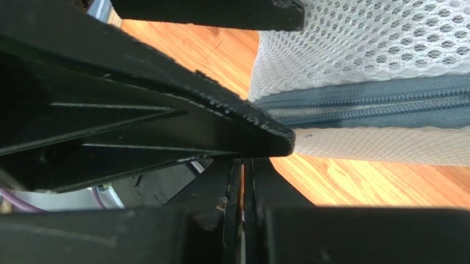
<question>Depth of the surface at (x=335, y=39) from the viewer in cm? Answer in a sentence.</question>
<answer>In camera coordinates, the surface at (x=335, y=39) has a depth of 11.9 cm.</answer>
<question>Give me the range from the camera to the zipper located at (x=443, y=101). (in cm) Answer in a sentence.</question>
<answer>The camera is separated from the zipper located at (x=443, y=101) by 10.2 cm.</answer>
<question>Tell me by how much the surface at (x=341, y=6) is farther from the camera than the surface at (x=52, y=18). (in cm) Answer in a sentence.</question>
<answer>The extra depth of the surface at (x=341, y=6) over the surface at (x=52, y=18) is 4.5 cm.</answer>
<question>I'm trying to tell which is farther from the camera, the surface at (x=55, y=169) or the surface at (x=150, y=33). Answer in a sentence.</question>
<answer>In terms of distance to the camera, between the surface at (x=55, y=169) and the surface at (x=150, y=33) the larger belongs to the surface at (x=150, y=33).</answer>
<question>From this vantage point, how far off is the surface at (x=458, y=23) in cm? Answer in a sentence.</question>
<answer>The surface at (x=458, y=23) has a depth from the camera of 9.8 cm.</answer>
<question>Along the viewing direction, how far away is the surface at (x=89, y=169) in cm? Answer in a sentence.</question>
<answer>The estimated depth of the surface at (x=89, y=169) from the camera is 11.4 cm.</answer>
